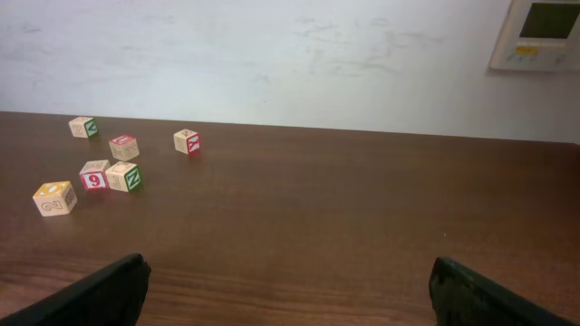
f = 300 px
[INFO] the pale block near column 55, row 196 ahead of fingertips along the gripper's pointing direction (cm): 22.7
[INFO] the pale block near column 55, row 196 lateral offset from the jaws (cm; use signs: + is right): -28.0
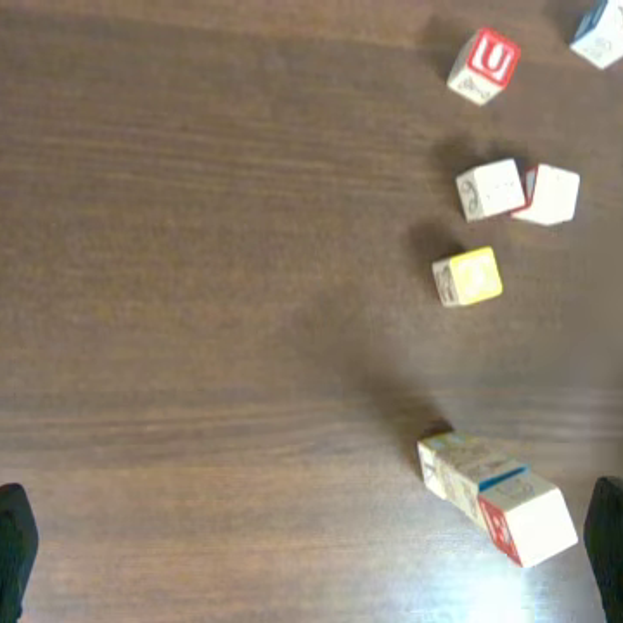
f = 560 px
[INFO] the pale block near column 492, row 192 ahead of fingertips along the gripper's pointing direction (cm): 28.8
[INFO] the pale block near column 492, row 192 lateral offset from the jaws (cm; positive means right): 11.4
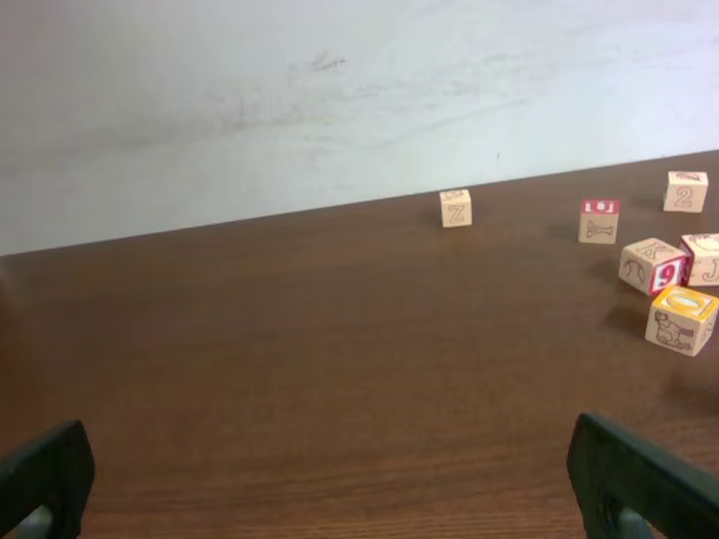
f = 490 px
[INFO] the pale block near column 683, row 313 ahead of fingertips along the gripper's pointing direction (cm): 19.3
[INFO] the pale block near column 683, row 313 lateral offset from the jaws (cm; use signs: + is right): 22.3
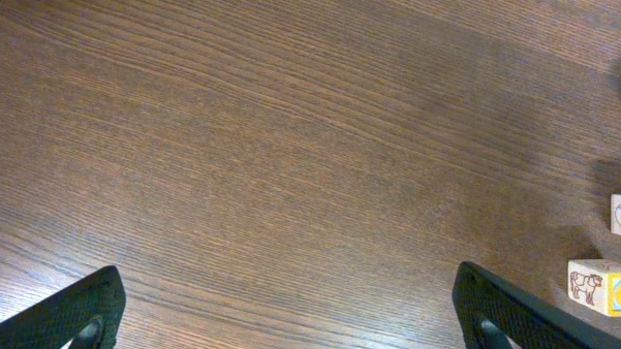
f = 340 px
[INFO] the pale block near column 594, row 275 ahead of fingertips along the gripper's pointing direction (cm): 10.8
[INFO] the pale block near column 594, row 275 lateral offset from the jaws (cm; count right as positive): 21.7
